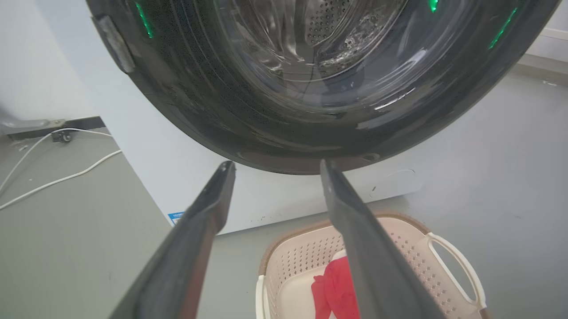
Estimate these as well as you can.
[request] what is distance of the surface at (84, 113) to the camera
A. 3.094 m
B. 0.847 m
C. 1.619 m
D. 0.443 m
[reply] B
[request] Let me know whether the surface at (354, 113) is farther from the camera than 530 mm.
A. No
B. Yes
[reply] A
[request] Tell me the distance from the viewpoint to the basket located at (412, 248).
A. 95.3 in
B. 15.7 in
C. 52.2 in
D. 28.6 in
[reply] B
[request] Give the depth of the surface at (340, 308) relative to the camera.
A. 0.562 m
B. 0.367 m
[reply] B
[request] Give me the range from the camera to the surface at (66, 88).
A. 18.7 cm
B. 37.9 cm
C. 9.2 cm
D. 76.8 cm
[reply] D
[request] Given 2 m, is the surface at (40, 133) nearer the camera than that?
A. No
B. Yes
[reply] B
